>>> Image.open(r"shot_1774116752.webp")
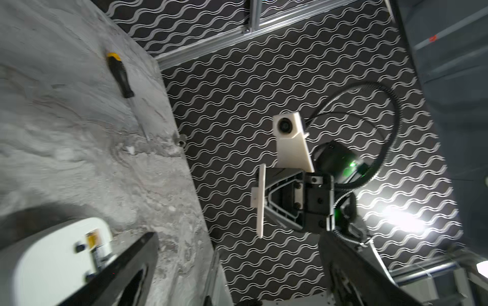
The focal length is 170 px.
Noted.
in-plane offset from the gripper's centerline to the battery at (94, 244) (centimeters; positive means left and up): [16, -9]
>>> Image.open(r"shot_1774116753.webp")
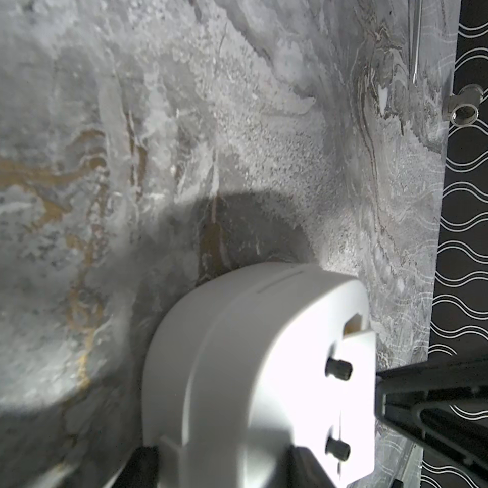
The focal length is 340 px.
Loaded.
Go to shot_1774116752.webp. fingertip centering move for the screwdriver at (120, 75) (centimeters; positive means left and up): [25, 5]
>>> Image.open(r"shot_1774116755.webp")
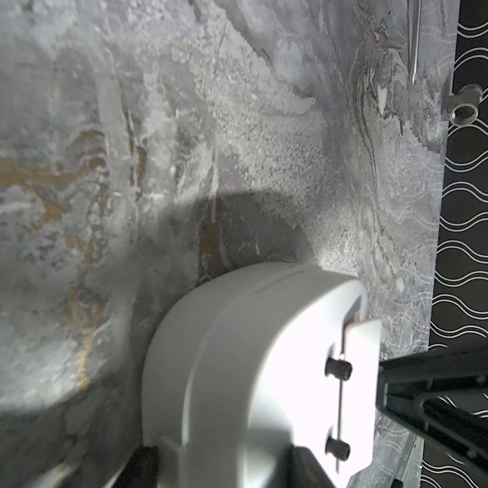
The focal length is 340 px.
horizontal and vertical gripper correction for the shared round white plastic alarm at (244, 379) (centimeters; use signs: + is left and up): [0, 3]
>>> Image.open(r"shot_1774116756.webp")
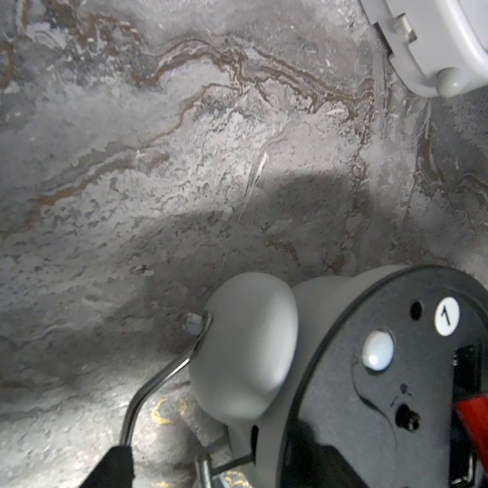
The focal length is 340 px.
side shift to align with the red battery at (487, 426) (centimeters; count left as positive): -10
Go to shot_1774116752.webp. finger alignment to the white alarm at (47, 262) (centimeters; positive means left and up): [16, -6]
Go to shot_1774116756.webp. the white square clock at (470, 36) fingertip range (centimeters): 18
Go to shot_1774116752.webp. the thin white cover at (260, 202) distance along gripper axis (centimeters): 6
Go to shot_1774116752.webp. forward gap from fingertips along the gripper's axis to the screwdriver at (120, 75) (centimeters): 32
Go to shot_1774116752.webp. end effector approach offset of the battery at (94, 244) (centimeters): 6
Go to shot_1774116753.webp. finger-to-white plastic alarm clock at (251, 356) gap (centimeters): 4
